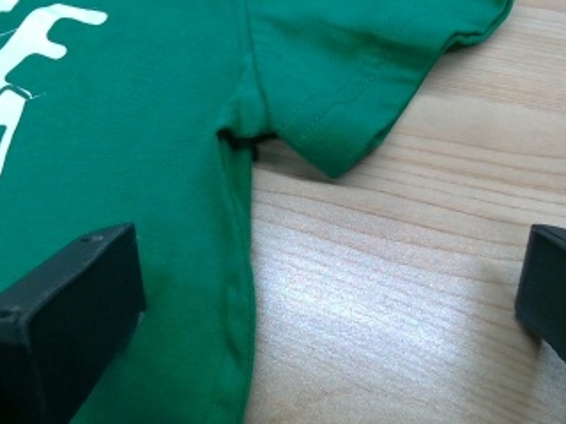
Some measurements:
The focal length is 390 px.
Estimate how far pixel [457, 20] lies from pixel [216, 294] in the physical scene. Tell me briefly. The segment joining pixel [216, 294] and pixel [457, 20] has a length of 4.9 inches.
In this picture, how far from the camera is pixel [492, 128]? Tell me briefly. From the viewpoint of this photo, pixel [492, 128] is 4.8 inches away.
Not the pixel distance, the real one: how far is pixel [161, 57] from pixel [131, 278]? Tell me briefly. Going straight from pixel [161, 57] to pixel [131, 278] covers 3.5 inches.
Need depth of pixel [161, 57] from the camera. Tell me briefly. Measured from the camera, pixel [161, 57] is 5.4 inches away.
What distance is there between pixel [492, 128] and pixel [262, 87]? Tell me briefly. Measured point to point, pixel [492, 128] and pixel [262, 87] are 2.9 inches apart.
